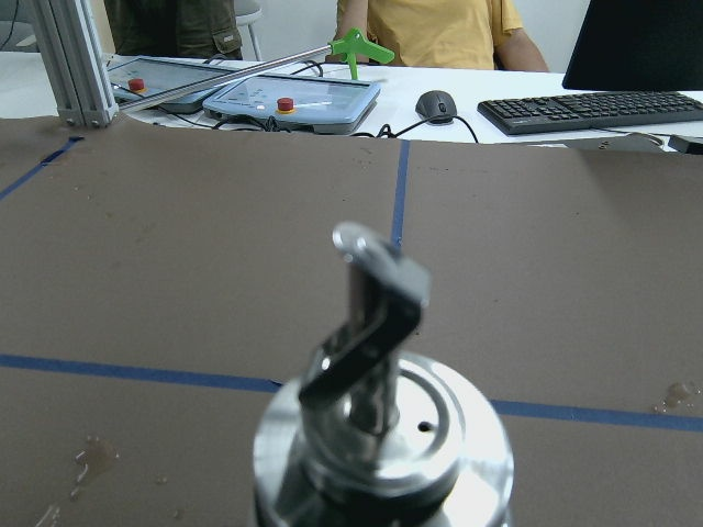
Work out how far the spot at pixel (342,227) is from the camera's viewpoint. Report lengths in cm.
47.2 centimetres
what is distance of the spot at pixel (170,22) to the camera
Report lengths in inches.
61.4 inches
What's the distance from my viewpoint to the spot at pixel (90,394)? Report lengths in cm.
31.3 centimetres
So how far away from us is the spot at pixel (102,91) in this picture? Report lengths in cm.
61.6 centimetres
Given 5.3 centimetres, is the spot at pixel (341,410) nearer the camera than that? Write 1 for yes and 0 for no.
0
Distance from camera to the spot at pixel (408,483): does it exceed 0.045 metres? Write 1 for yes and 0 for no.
1
